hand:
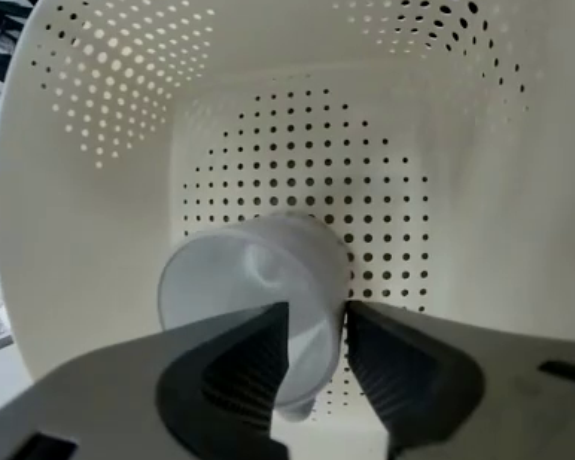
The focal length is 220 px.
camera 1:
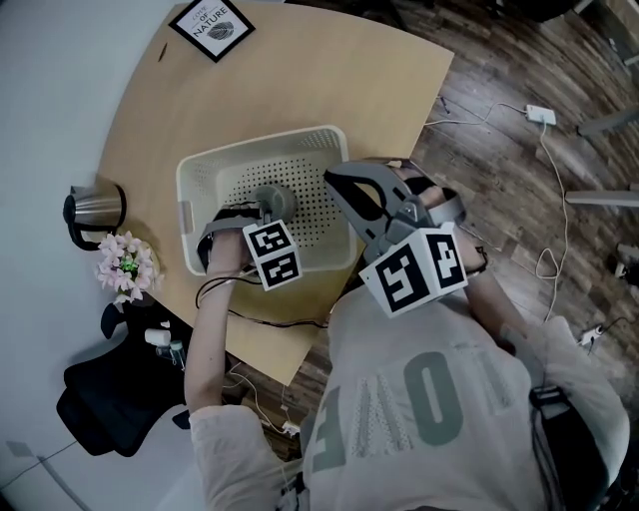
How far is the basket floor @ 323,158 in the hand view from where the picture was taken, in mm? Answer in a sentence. Its depth is about 175 millimeters.
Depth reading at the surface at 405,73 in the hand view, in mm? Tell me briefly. About 146 millimeters.
